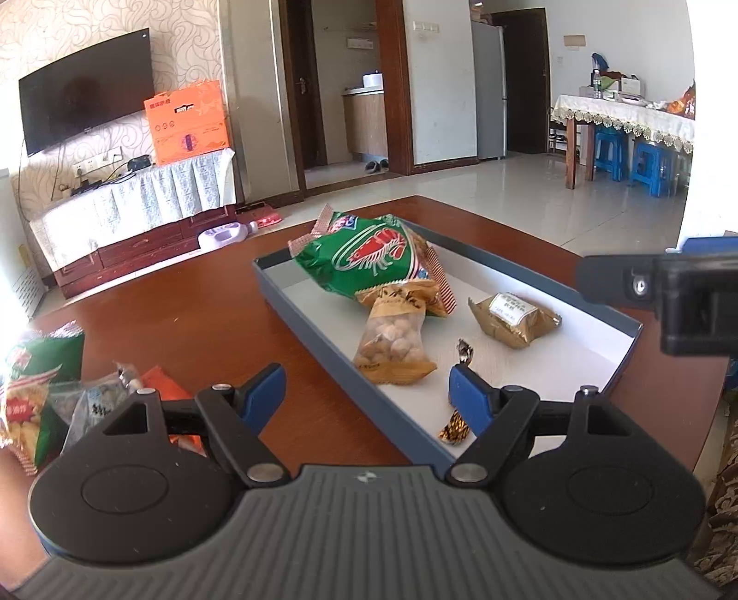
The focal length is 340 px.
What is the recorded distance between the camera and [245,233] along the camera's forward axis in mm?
1731

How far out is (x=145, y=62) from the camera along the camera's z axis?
1352 mm

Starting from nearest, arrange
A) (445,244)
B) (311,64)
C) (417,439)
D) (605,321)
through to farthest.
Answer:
(417,439) < (605,321) < (445,244) < (311,64)

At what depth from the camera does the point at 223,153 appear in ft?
5.100

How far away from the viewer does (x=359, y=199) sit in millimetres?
2253

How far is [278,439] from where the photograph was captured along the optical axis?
19.5 centimetres

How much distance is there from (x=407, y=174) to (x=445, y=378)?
2780 mm

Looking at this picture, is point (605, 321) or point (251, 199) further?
point (251, 199)

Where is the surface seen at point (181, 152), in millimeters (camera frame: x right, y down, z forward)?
(-972, -718, 1492)

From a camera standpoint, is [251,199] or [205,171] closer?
[205,171]

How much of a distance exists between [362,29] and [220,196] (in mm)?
2901

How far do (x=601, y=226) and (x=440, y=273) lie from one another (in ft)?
6.282

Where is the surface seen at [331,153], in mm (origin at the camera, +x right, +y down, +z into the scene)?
(-411, -1506, 3582)

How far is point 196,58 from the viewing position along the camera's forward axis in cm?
157.8

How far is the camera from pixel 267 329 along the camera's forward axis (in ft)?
0.972

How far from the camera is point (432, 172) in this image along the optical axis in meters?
2.821

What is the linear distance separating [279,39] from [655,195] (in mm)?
3326

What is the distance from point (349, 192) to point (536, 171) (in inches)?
69.90

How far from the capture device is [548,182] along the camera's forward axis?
8.048 feet

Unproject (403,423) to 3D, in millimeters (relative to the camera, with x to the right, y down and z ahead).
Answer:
(17, 65, 159)

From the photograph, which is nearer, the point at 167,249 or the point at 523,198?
the point at 167,249

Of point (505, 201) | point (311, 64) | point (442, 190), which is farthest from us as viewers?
point (311, 64)

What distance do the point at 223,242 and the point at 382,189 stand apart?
1.276m
